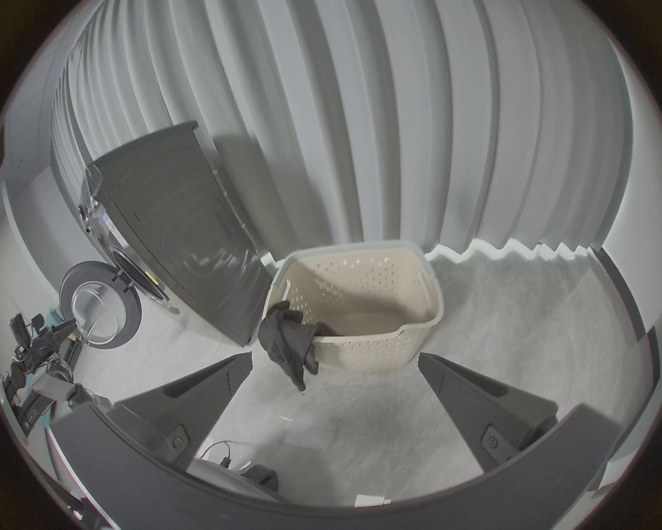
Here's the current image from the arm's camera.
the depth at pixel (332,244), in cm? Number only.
97.1
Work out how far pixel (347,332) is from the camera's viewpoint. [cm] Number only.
67.8
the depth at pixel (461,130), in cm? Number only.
47.0
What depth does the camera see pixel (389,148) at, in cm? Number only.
56.7
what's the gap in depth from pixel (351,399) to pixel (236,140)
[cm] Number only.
12.5
